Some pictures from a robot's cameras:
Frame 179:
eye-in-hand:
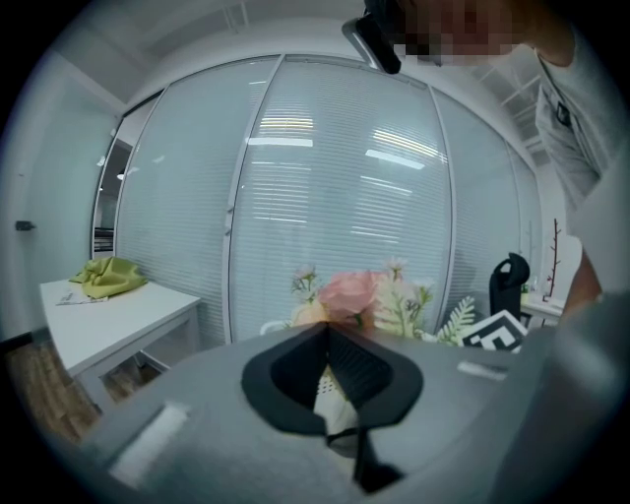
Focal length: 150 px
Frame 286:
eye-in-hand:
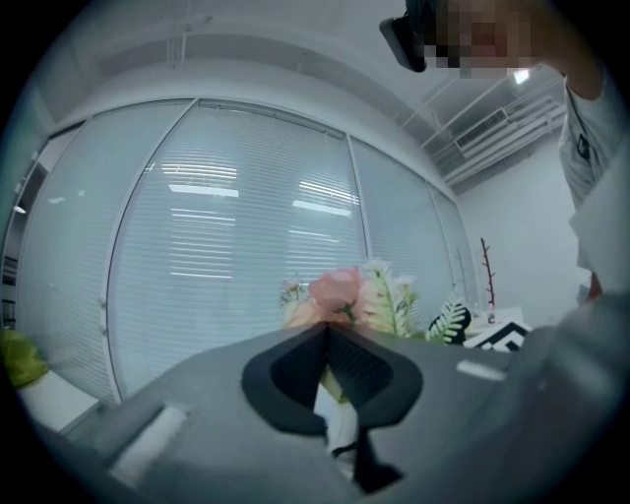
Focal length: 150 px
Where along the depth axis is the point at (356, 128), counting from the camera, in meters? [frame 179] 0.633
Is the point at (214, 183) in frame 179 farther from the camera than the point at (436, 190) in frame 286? Nope.
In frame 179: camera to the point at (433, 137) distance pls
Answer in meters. 0.651
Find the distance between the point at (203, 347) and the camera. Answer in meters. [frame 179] 0.602
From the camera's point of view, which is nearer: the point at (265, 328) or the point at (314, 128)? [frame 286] point at (265, 328)
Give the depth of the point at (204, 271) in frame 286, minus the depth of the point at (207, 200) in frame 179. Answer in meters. -0.147
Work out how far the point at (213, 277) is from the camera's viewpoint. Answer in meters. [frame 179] 0.606
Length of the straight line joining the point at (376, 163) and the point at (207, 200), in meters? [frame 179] 0.845
